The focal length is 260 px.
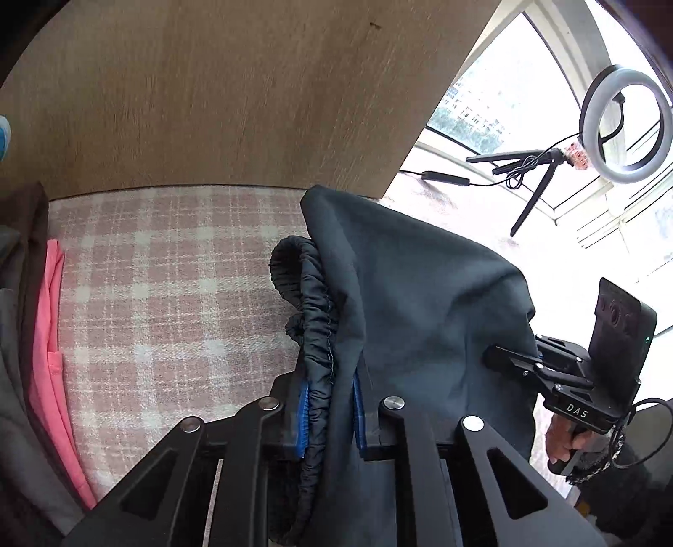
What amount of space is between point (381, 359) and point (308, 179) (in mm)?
182

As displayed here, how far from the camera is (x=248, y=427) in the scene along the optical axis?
0.063 m

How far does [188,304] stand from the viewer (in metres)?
0.157

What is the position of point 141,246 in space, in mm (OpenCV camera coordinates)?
(-144, -28, 155)

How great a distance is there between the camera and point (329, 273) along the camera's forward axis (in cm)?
11.3

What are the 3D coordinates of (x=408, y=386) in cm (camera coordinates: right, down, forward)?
(5.2, 7.1, 16.4)

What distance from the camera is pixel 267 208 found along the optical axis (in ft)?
0.702

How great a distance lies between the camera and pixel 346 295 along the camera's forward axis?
0.108 m

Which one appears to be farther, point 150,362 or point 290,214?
point 290,214

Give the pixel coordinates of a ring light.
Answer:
(627, 126)

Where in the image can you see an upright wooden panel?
(236, 97)

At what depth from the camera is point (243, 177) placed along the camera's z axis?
0.215 metres

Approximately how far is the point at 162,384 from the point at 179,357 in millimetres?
22

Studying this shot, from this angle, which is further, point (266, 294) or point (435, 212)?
point (435, 212)

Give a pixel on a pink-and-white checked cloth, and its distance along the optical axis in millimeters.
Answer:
(160, 303), 149 millimeters

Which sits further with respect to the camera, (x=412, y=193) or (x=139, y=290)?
(x=412, y=193)

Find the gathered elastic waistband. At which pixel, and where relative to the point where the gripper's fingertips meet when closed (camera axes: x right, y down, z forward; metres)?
(313, 312), offset (-0.007, -0.023, -0.025)

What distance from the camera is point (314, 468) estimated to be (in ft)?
0.252

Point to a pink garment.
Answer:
[51, 337]

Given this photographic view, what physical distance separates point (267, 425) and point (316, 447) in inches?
0.93

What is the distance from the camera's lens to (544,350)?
16.7cm

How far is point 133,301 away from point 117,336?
2.7 centimetres
